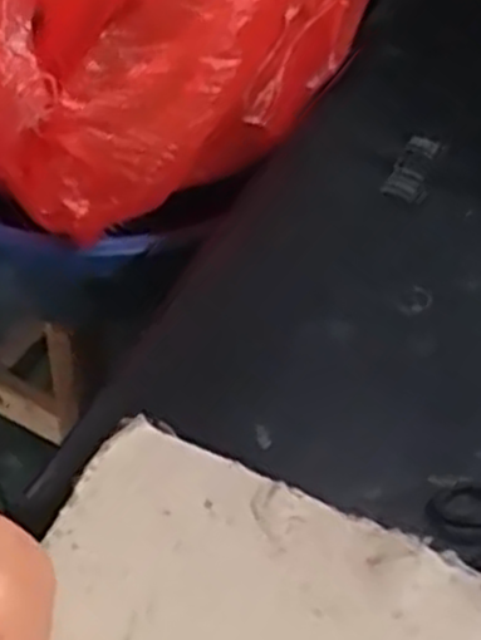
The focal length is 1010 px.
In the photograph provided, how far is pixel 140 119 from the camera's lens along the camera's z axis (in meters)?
0.40

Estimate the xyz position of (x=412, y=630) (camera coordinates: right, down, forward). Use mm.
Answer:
(39, 71, 245)

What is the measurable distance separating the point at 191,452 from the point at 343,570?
4.8 cm

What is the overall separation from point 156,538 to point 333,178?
0.663 feet

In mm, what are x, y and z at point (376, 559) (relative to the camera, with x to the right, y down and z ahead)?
(32, 57, 255)

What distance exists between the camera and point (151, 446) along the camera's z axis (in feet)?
0.88

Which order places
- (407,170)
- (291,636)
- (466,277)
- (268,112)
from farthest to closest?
(268,112) → (407,170) → (466,277) → (291,636)

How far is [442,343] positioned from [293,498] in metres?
0.10

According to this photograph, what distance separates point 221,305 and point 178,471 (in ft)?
0.34

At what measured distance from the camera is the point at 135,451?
0.27 m

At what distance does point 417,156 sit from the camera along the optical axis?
41.4cm

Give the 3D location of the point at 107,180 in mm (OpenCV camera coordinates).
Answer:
(-53, -56, 395)

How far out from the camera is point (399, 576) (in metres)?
0.25

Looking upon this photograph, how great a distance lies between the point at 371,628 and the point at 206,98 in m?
0.22

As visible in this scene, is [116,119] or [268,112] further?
[268,112]

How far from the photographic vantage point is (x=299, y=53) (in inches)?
17.65

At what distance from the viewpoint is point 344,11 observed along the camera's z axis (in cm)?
45.6

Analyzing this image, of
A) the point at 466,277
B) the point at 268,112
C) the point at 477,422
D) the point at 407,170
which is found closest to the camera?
the point at 477,422

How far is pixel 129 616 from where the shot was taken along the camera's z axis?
23.6 cm

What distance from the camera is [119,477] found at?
25.9 cm

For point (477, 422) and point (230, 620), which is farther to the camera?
point (477, 422)

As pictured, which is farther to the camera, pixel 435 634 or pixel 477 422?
pixel 477 422

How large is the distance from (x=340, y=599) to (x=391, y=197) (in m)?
0.19
